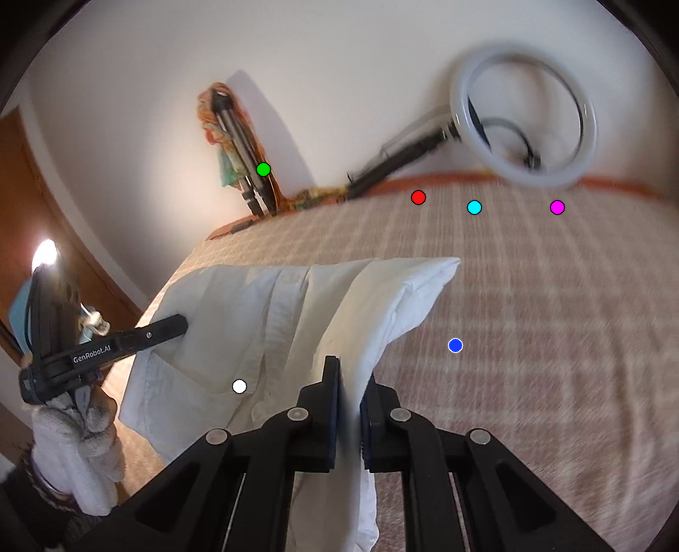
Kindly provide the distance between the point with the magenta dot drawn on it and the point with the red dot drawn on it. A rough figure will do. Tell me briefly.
It comes to 223 mm.
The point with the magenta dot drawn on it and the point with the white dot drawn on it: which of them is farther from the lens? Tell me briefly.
The point with the magenta dot drawn on it is further.
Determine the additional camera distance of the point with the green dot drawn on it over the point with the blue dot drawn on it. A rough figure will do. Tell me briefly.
About 282 mm.
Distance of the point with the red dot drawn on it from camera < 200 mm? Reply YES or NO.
NO
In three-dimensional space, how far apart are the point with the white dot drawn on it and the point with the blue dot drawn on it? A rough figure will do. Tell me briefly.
About 195 mm, straight-line.
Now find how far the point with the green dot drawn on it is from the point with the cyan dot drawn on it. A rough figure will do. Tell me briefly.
405 mm or so.
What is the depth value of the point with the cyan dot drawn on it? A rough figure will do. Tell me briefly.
The depth is 313 mm.
